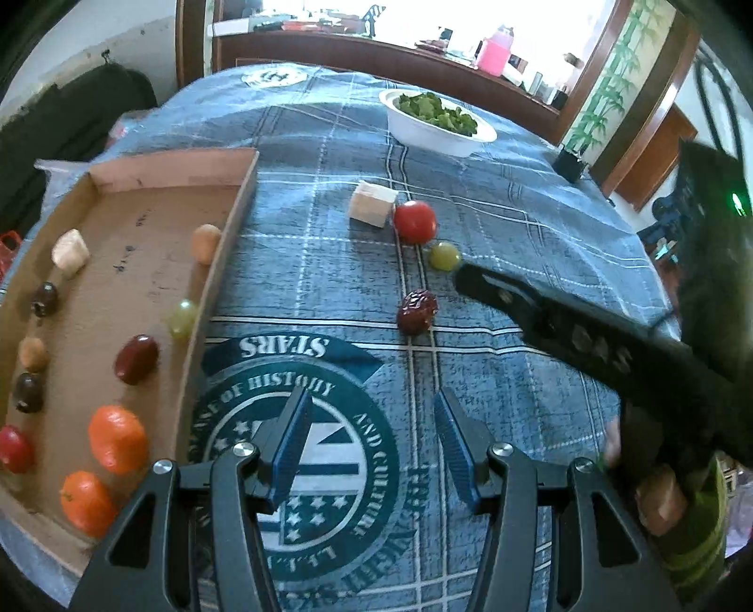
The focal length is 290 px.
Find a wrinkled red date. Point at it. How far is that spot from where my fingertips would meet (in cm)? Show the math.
Where the fingertips would meet: at (372, 394), depth ≈ 13.1 cm
Wrinkled red date: at (419, 307), depth ≈ 16.6 cm
Forward = object depth - fingertip depth = 16.6 - 13.1 = 3.5 cm
Right of the fingertips ≈ 2.7 cm
Down from the fingertips ≈ -4.1 cm
Distance = √(forward² + right² + down²) = √(3.5² + 2.7² + (-4.1)²) = 6.0 cm
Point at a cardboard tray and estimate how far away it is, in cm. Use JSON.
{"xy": [137, 211], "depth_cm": 17.4}
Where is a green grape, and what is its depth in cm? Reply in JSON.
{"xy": [443, 255], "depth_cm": 19.8}
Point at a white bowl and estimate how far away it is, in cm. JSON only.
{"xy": [414, 132], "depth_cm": 26.4}
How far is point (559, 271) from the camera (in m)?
0.247
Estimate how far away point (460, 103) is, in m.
0.442
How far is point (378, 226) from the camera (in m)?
0.209
